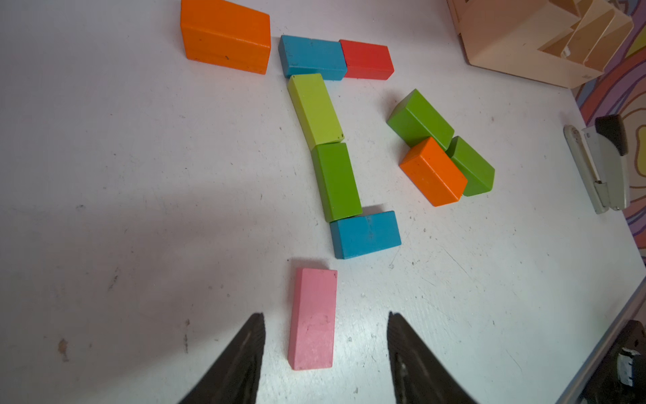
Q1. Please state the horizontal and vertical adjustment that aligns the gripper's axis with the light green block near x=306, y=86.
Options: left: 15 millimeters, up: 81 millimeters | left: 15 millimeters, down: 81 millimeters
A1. left: 15 millimeters, up: 81 millimeters

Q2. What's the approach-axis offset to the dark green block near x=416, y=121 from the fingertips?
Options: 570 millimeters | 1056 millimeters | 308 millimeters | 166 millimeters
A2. 166 millimeters

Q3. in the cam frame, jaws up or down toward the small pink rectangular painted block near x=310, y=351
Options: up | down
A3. down

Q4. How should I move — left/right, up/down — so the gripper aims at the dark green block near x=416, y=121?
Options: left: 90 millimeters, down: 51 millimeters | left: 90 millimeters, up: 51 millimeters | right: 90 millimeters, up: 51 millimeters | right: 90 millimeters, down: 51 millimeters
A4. right: 90 millimeters, up: 51 millimeters

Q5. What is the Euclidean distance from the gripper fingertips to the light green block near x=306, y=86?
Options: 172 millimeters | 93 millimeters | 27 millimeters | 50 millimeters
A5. 172 millimeters

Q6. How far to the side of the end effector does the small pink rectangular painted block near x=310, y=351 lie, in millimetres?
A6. left: 9 millimeters

